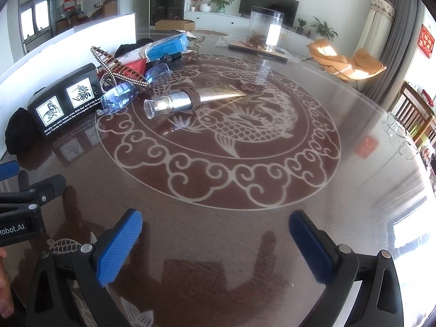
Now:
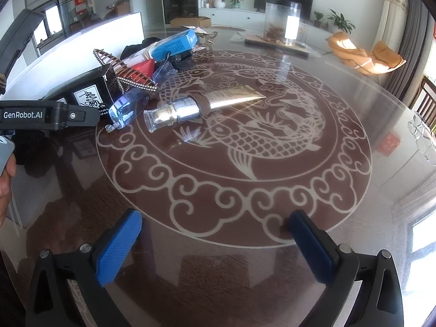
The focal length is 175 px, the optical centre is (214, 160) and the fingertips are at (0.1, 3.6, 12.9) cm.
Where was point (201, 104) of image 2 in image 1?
[193, 97]
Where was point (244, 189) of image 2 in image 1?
[229, 164]
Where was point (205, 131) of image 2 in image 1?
[195, 120]
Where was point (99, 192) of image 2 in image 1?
[102, 169]
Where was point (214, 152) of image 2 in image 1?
[203, 136]
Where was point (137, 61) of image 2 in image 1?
[132, 59]
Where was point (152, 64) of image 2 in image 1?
[144, 63]
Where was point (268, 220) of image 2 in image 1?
[251, 188]
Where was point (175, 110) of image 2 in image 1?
[172, 101]
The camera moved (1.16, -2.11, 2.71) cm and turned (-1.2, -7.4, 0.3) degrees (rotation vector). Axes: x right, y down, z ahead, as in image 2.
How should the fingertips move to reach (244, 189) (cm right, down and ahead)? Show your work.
Match in image 1: (229, 164)
Lens distortion: small
Without the rotation = (229, 164) rotated by (1.2, 7.4, -0.3) degrees = (252, 160)
Parallax in y = 160 - 189 = -29 px
Pixels from centre = 160 - 160 = 0 px
Depth = (focal length × move down - pixels from centre × move ahead) / parallax = (175 × (-2.11) - 0 × 2.71) / (-29) = (-369.25 - 0) / (-29) = -369.25 / (-29) = 12.7 cm
Right of the camera = (x - centre x) × depth / focal length = (244 - 214) × 12.7 / 175 = 2.2 cm
Down from the camera = (y - centre y) × depth / focal length = (189 - 160) × 12.7 / 175 = 2.1 cm
From the fingertips = (right, down, depth) - fingertips = (2.2, 2.1, 12.7) - (0.1, 3.6, 12.9) = (2.1, -1.5, -0.2) cm
Is that point where the fingertips would close? maybe
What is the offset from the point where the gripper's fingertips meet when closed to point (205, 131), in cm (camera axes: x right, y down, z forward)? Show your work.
Match in image 1: (195, 120)
Lens distortion: small
Without the rotation = (195, 120) rotated by (1.2, 7.4, -0.3) degrees = (217, 116)
Parallax in y = 116 - 131 = -15 px
Pixels from centre = 116 - 160 = -44 px
Depth = (focal length × move down - pixels from centre × move ahead) / parallax = (175 × (-2.11) - (-44) × 2.71) / (-15) = (-369.25 - (-119.24)) / (-15) = -250.01 / (-15) = 16.7 cm
Right of the camera = (x - centre x) × depth / focal length = (205 - 214) × 16.7 / 175 = -0.9 cm
Down from the camera = (y - centre y) × depth / focal length = (131 - 160) × 16.7 / 175 = -2.8 cm
From the fingertips = (right, down, depth) - fingertips = (-0.9, -2.8, 16.7) - (0.1, 3.6, 12.9) = (-1.0, -6.4, 3.8) cm
Is that point where the fingertips would close? no
